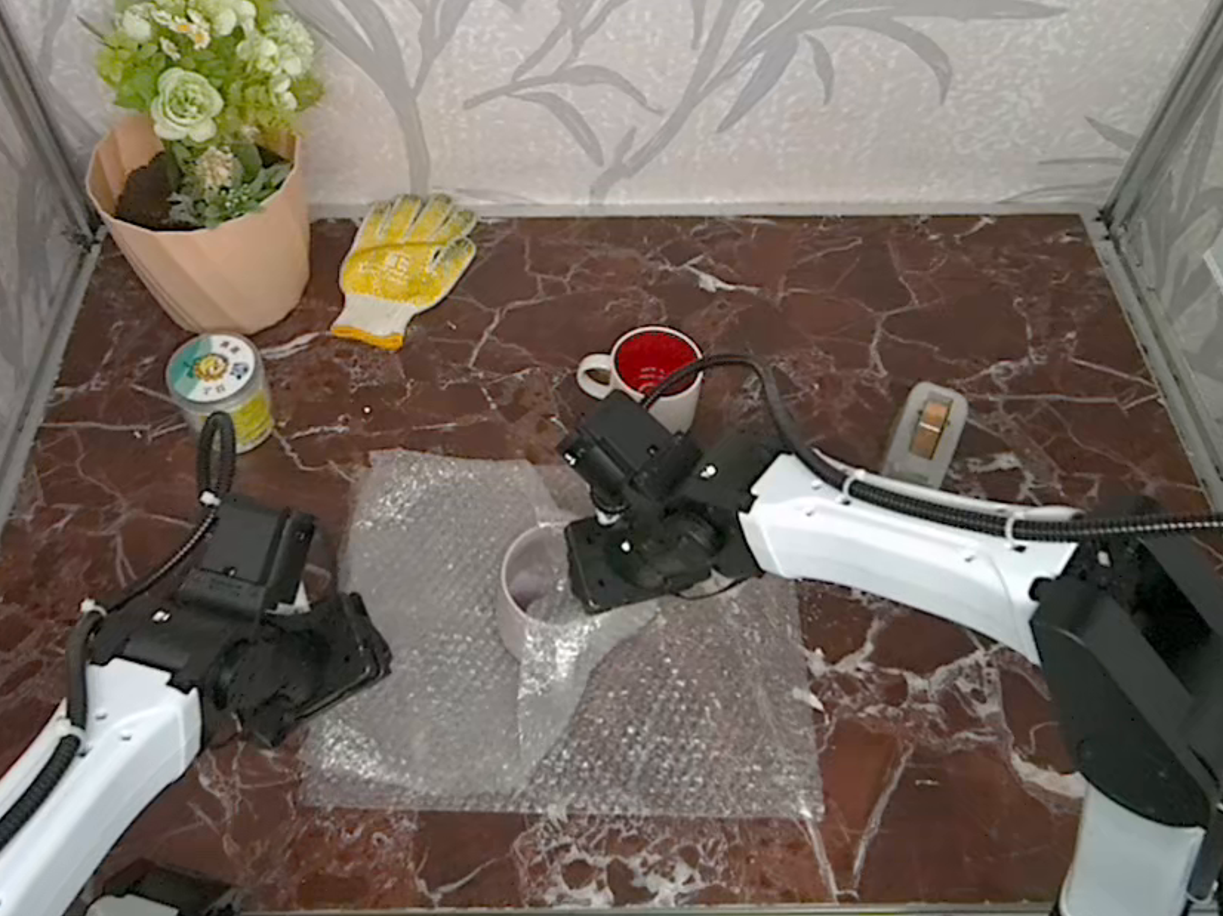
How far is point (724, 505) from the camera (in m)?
0.630
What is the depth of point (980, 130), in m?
1.197
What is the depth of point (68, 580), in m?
0.950
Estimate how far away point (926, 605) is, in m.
0.559
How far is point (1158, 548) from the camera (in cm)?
49.6
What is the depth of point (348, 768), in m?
0.807
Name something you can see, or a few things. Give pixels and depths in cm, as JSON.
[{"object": "yellow white work glove", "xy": [407, 253], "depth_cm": 117.7}, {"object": "beige flower pot", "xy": [248, 268], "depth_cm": 100.2}, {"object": "grey tape dispenser", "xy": [933, 416], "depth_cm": 99.4}, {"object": "green white artificial flowers", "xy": [224, 85], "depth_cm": 96.3}]
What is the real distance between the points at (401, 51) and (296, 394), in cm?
36.3
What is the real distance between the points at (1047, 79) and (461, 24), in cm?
61.5
